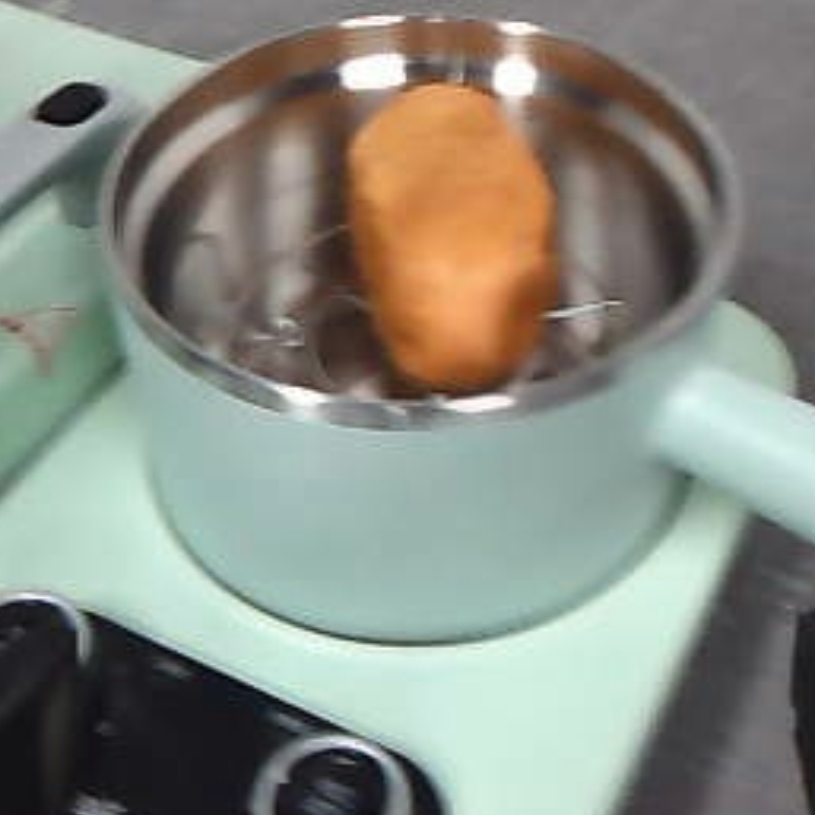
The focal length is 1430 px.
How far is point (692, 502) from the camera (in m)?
0.387
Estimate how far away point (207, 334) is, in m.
0.361
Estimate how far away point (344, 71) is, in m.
0.404
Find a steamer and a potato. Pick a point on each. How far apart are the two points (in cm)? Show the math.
Steamer: at (407, 439), depth ≈ 30.1 cm
Potato: at (455, 233), depth ≈ 34.6 cm
Offset in the image plane ≈ 4.8 cm
Depth offset = 34.6 - 30.1 = 4.5 cm
Total distance = sqrt(offset in the image plane^2 + depth offset^2) = sqrt(4.8^2 + 4.5^2) = 6.6 cm
